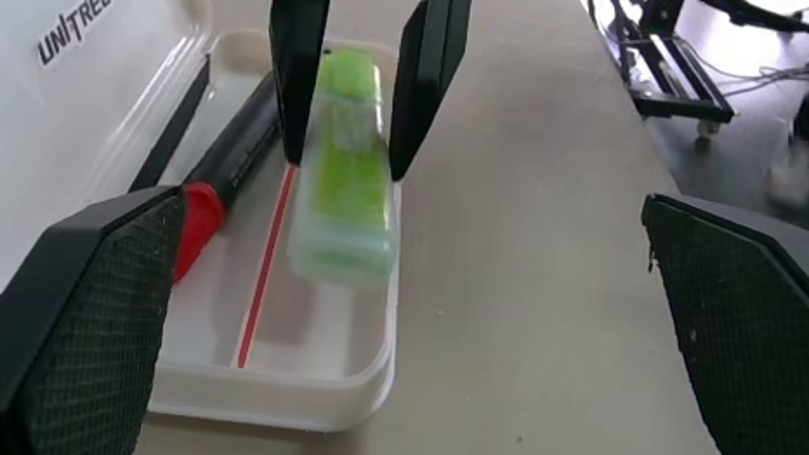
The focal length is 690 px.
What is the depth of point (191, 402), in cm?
16.3
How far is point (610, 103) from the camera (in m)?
0.328
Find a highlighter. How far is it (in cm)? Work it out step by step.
Pixel: (344, 179)
Opposite edges: (302, 161), (389, 172)
Size in the image = sqrt((389 - 302)^2 + (172 - 161)^2) = 88 px
Real size ≈ 2.6 cm
Depth = focal length * real size / size in the image = 690 * 2.6 / 88 = 20.4 cm
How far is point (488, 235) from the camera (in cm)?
23.2
